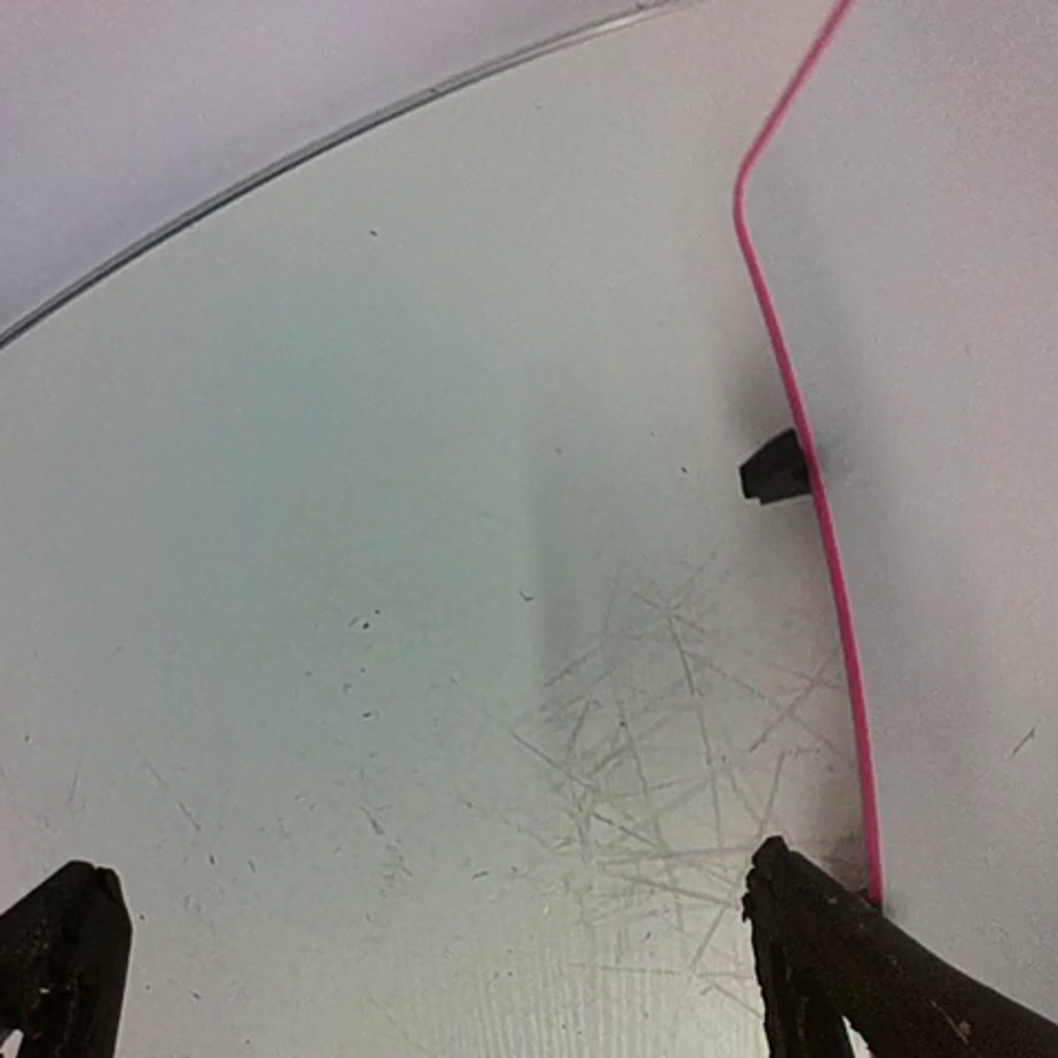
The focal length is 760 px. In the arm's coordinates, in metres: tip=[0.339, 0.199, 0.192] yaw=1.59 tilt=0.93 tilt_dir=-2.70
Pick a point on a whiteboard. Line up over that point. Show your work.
Whiteboard: pixel (995, 444)
Where the gripper would land: (692, 830)
Error right in the image: about 0.112 m
Error up in the image: about 0.093 m
Image right, in the arm's axes = (cos(yaw), sin(yaw)) = (cos(1.59), sin(1.59)) = (-0.019, 1.000)
Image up, in the arm's axes = (-sin(yaw), cos(yaw)) = (-1.000, -0.019)
Move = error right * image right + error up * image up = 0.112 * (-0.019, 1.000) + 0.093 * (-1.000, -0.019) = (-0.095, 0.110) m
New position = tip + move = (0.339, 0.199) + (-0.095, 0.110) = (0.244, 0.309) m
Distance to move = sqrt((-0.095)^2 + 0.110^2) = 0.145 m
Lined up to begin with (within 0.02 m)? 0.145 >= 0.02, so no
